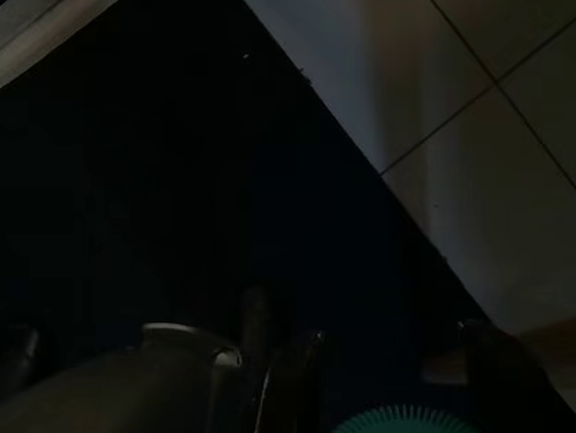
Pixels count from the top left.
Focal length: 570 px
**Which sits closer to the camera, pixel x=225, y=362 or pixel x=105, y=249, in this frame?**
pixel x=225, y=362

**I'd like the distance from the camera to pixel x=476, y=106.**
0.651 meters

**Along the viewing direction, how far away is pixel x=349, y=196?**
0.655 meters

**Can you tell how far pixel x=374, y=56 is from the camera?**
0.646 meters

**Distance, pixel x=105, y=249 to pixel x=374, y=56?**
0.373 meters

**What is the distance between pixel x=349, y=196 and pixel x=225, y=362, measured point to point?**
0.424 meters

